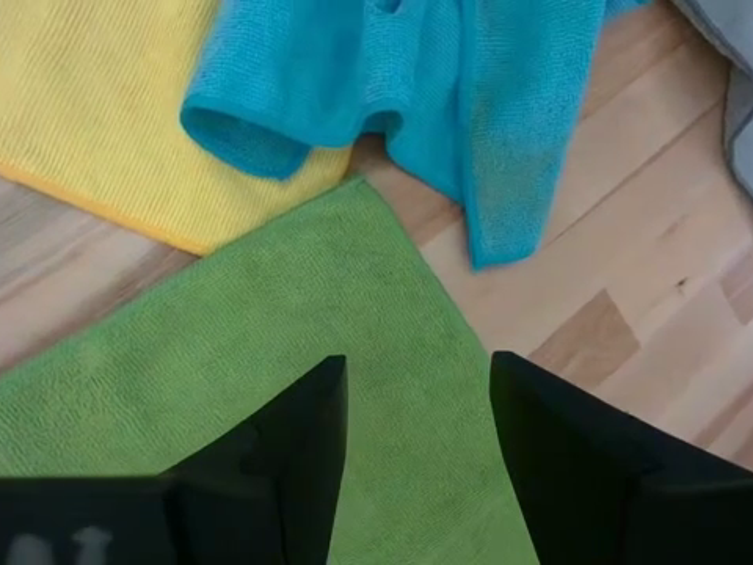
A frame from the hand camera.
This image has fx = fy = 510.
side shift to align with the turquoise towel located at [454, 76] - 31 millimetres to the right
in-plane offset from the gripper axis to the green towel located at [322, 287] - 34 millimetres to the left, then 30 millimetres down
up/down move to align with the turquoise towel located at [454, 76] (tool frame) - 68 millimetres up
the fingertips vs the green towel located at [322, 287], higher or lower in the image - lower
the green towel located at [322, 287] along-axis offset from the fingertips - 140 millimetres
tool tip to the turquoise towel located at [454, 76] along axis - 174 millimetres
